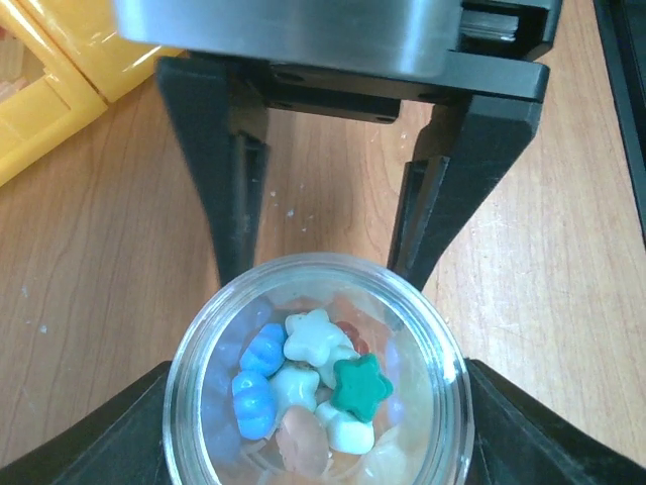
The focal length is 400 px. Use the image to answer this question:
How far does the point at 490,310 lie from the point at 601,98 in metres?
0.156

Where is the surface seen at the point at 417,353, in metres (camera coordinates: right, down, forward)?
(0.024, 0.026, 0.096)

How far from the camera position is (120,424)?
65 millimetres

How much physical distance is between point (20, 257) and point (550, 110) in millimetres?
322

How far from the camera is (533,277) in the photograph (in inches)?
8.33

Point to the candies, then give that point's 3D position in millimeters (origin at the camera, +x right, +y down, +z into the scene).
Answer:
(360,388), at (11, 39, 108)

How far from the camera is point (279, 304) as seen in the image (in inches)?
4.46

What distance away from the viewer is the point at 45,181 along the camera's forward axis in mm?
230

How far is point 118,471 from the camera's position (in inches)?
2.57

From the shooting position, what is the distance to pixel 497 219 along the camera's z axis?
221 millimetres

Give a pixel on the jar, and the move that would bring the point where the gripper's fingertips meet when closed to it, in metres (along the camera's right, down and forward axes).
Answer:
[313, 266], offset (-0.002, -0.029, 0.008)

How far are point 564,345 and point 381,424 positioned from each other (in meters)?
0.142

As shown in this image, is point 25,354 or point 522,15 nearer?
point 522,15

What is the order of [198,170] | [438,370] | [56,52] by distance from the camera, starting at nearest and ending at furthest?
[438,370] → [198,170] → [56,52]

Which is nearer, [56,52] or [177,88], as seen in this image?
[177,88]

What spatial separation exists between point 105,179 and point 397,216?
6.93 inches

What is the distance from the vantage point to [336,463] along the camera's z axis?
0.357ft

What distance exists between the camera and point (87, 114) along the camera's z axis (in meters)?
0.208

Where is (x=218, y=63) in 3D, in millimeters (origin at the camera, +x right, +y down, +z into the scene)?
(-25, -46, 99)
